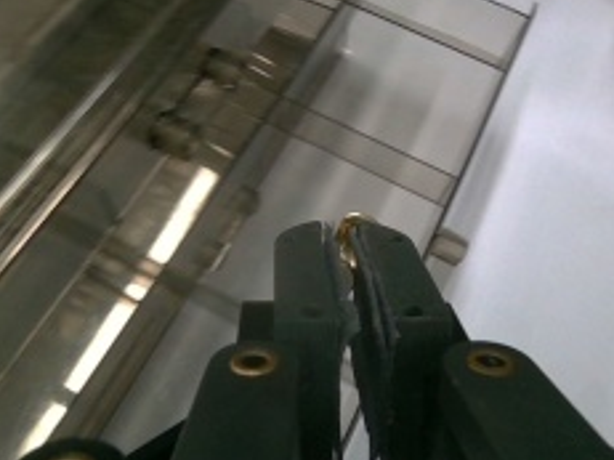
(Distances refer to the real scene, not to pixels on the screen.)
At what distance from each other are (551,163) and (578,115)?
0.033 meters

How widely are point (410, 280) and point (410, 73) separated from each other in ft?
0.667

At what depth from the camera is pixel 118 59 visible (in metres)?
0.140

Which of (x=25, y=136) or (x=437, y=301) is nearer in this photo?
(x=437, y=301)

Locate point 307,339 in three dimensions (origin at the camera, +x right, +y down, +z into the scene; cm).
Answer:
(0.0, 1.5, 7.8)

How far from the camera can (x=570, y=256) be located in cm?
23.4

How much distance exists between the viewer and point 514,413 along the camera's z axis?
0.063 meters

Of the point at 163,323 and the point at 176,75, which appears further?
the point at 163,323

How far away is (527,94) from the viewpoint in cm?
27.2

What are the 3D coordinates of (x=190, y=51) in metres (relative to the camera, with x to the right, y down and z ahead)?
(-0.030, -0.046, 0.149)

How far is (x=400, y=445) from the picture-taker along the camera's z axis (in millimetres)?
81

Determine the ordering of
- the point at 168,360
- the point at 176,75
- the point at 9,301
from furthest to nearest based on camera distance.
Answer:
the point at 168,360 → the point at 176,75 → the point at 9,301

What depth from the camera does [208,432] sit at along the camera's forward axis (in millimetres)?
60

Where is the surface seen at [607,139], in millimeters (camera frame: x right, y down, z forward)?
(134, -40, 263)

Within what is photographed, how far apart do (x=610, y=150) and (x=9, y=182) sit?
244mm

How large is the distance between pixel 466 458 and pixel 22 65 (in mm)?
133

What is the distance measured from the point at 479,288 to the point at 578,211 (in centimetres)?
5.9

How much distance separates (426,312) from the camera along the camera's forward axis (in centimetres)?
7.9

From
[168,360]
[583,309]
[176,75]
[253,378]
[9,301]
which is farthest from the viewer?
[583,309]

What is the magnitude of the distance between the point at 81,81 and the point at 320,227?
0.072 meters

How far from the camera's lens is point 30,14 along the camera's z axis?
0.149 m

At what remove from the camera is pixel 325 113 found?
0.257 m

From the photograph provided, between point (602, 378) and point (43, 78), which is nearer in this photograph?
point (43, 78)
